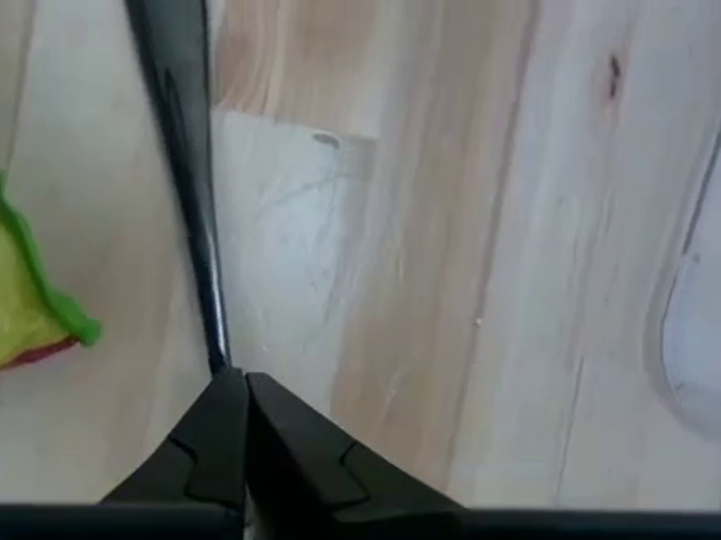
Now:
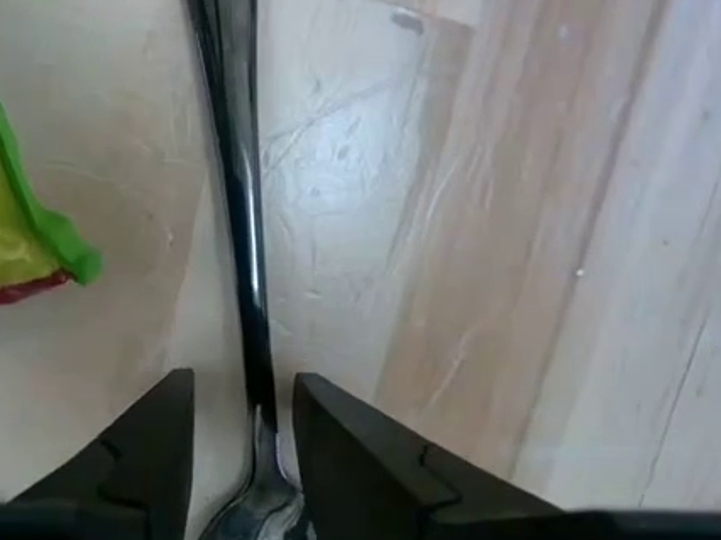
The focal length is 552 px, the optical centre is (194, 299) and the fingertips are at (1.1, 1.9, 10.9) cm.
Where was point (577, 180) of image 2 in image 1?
[468, 251]
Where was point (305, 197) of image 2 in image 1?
[257, 273]
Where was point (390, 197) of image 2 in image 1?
[323, 270]
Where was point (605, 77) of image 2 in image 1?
[480, 172]
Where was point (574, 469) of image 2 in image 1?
[495, 483]
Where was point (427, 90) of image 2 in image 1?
[345, 188]
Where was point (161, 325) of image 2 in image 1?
[149, 380]
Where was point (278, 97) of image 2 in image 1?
[231, 199]
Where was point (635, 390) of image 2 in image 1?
[537, 414]
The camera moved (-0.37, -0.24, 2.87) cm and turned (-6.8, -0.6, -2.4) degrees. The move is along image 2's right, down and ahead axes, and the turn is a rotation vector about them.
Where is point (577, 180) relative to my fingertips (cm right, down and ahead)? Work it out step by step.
Same point in image 1: (468, 251)
Lens distortion: small
With the camera's turn undone = (468, 251) rotated by (6.8, 0.6, 2.4) degrees = (483, 196)
Disparity in x = 483 − 577 = -94 px
Pixels from centre = 483 − 194 = 289 px
Depth = (focal length × move right − pixels from centre × move ahead) ÷ disparity = (552 × (-0.37) − 289 × 2.87) ÷ (-94) = (-204.24 − 829.43) ÷ (-94) = -1033.67 ÷ (-94) = 11.0 cm
Right of the camera = (x − centre x) × depth ÷ focal length = (577 − 194) × 11.0 ÷ 552 = 7.6 cm
Down from the camera = (y − centre y) × depth ÷ focal length = (180 − 299) × 11.0 ÷ 552 = -2.4 cm
Offset = (right, down, depth) − fingertips = (7.6, -2.4, 11.0) − (1.1, 1.9, 10.9) = (6.5, -4.3, 0.1) cm
Between the fingers? no
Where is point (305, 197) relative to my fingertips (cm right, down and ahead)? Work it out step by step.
Same point in image 1: (257, 273)
Lens distortion: small
With the camera's turn undone = (257, 273) rotated by (6.8, 0.6, 2.4) degrees = (266, 209)
Disparity in x = 266 − 305 = -39 px
Pixels from centre = 266 − 194 = 72 px
Depth = (focal length × move right − pixels from centre × move ahead) ÷ disparity = (552 × (-0.37) − 72 × 2.87) ÷ (-39) = (-204.24 − 206.64) ÷ (-39) = -410.88 ÷ (-39) = 10.5 cm
Right of the camera = (x − centre x) × depth ÷ focal length = (305 − 194) × 10.5 ÷ 552 = 2.1 cm
Down from the camera = (y − centre y) × depth ÷ focal length = (197 − 299) × 10.5 ÷ 552 = -1.9 cm
Offset = (right, down, depth) − fingertips = (2.1, -1.9, 10.5) − (1.1, 1.9, 10.9) = (1.0, -3.8, -0.4) cm
Between the fingers? no
